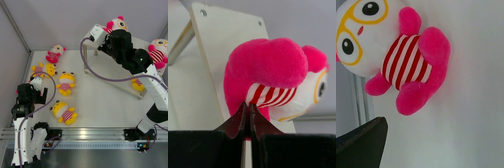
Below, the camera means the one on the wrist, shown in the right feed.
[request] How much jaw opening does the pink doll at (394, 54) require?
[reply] 11.8 centimetres
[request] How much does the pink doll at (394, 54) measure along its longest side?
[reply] About 17.3 centimetres.
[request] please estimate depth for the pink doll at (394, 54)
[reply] The pink doll at (394, 54) sits about 27.9 centimetres away.
